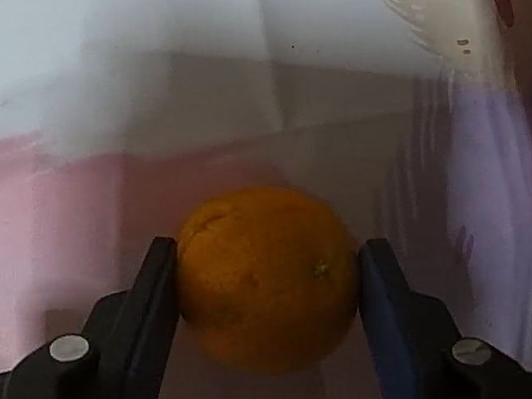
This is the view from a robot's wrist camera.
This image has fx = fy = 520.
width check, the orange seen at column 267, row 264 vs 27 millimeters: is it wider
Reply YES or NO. YES.
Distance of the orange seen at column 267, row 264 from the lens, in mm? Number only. 101
